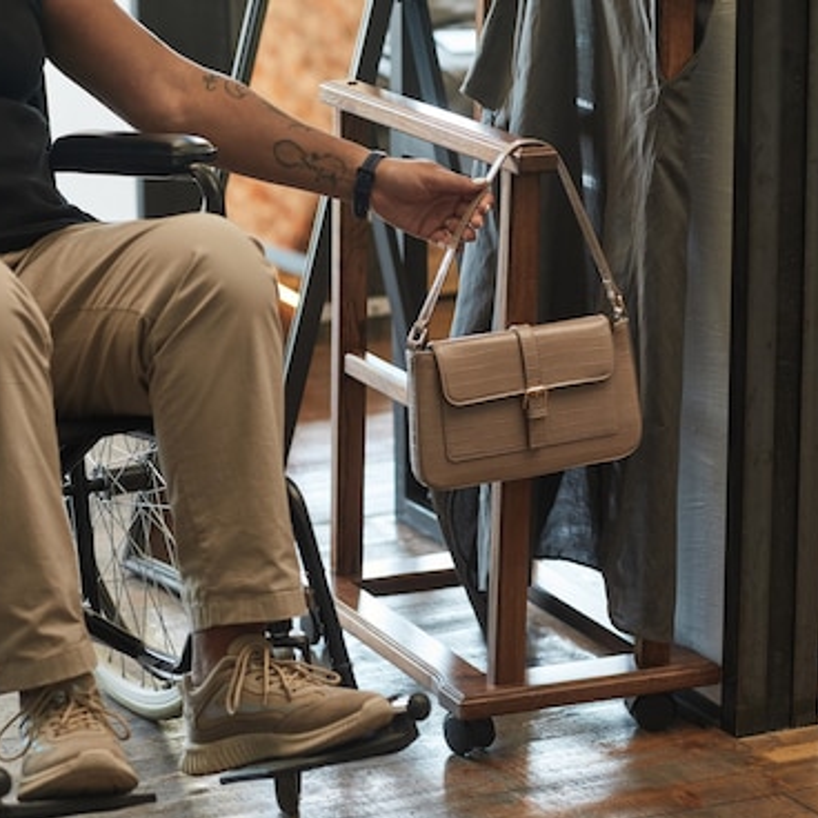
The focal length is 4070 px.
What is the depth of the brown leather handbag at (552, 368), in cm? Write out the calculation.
Edges: (557, 152), (557, 473)
Physical size ≈ 32.0 cm
Size in pixels = 473 − 152 = 321 px
Depth = focal length × physical size ÷ size in pixels = 4070 × 32.0 ÷ 321 = 405.7 cm
